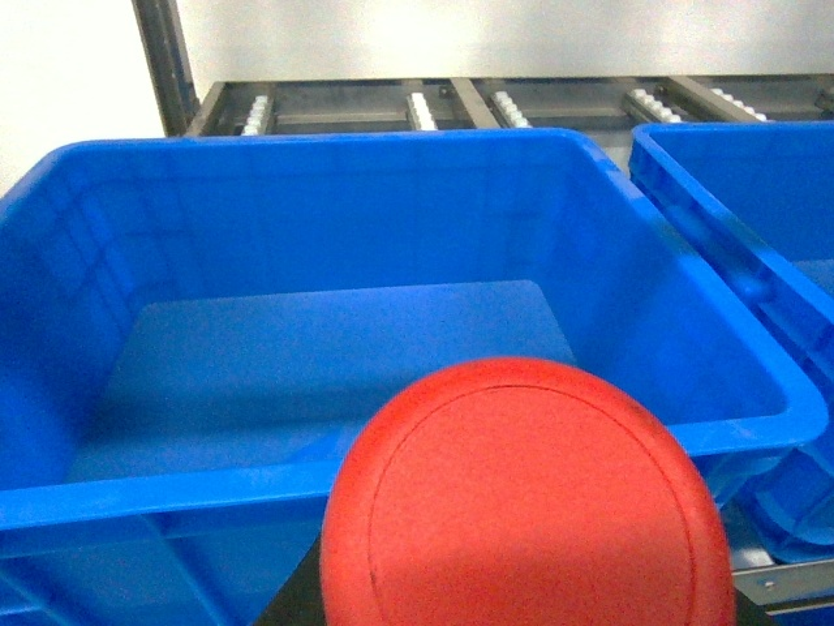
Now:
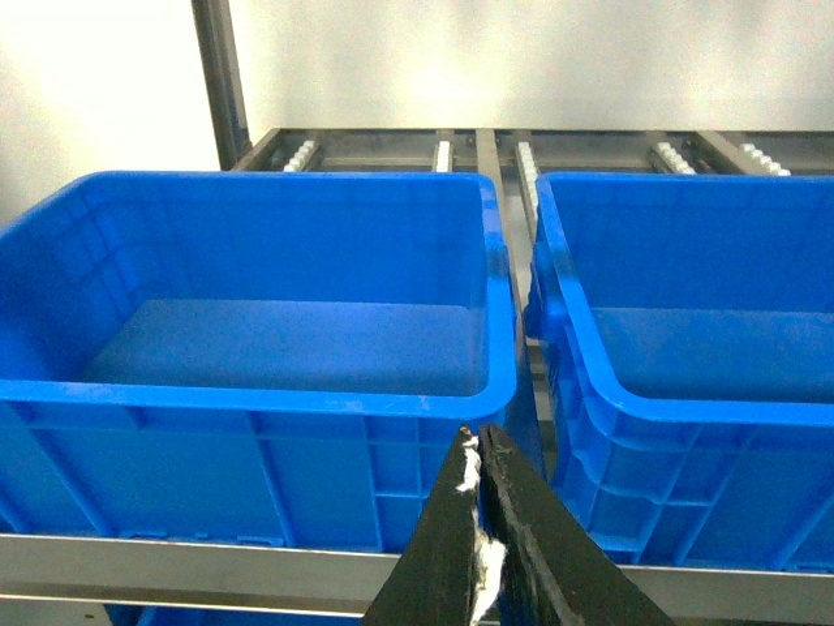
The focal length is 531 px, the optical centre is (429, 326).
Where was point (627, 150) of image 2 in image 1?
[602, 98]
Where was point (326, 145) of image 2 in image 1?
[281, 100]
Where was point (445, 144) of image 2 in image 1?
[418, 96]
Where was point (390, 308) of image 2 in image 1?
[452, 289]
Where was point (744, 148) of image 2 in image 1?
[715, 93]
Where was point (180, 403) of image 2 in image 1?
hidden
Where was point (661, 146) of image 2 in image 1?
[637, 93]
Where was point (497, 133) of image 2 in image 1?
[472, 82]
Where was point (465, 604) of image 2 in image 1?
on the gripper
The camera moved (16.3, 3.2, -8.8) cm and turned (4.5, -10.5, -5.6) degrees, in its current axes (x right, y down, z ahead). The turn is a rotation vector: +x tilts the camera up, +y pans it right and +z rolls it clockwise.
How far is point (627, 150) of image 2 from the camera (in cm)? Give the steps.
Same point in image 1: (602, 98)
Lens distortion: small
Without the rotation = (602, 98) rotated by (-4.5, 10.5, 5.6) degrees = (732, 153)
Parallax in x = 732 - 627 = 105 px
Pixels from centre = 732 - 429 = 303 px
Depth = (focal length * move right - pixels from centre * move ahead) / parallax = (531 * 16.3 - 303 * (-8.8)) / 105 = (8655.3 - (-2666.4)) / 105 = 11321.7 / 105 = 107.8 cm
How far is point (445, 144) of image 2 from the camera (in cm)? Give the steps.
Same point in image 1: (418, 96)
Lens distortion: small
Without the rotation = (418, 96) rotated by (-4.5, 10.5, 5.6) degrees = (535, 145)
Parallax in x = 535 - 445 = 90 px
Pixels from centre = 535 - 429 = 106 px
Depth = (focal length * move right - pixels from centre * move ahead) / parallax = (531 * 16.3 - 106 * (-8.8)) / 90 = (8655.3 - (-932.8)) / 90 = 9588.1 / 90 = 106.5 cm
